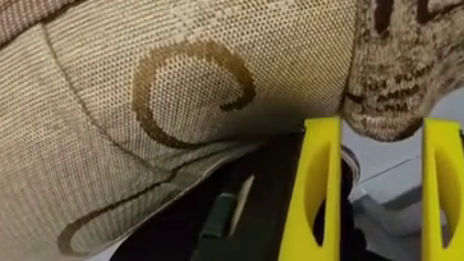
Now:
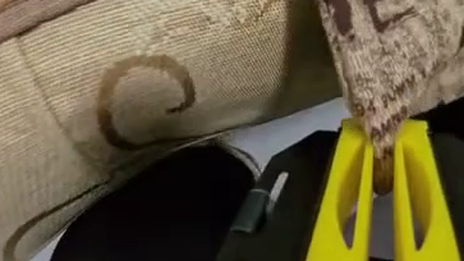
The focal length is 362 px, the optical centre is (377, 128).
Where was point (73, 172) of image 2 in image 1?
[118, 172]
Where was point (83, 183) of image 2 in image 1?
[136, 183]
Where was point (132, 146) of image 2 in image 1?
[187, 145]
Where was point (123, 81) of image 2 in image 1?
[162, 72]
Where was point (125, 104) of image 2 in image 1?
[168, 98]
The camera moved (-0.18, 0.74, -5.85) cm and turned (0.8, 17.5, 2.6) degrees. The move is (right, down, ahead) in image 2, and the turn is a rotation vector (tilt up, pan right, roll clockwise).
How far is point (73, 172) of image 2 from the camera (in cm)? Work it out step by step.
Same point in image 1: (118, 172)
Lens distortion: too large to triangulate
Estimated depth ≈ 18.6 cm
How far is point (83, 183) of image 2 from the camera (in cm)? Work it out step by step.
Same point in image 1: (136, 183)
Lens distortion: too large to triangulate
Estimated depth ≈ 20.3 cm
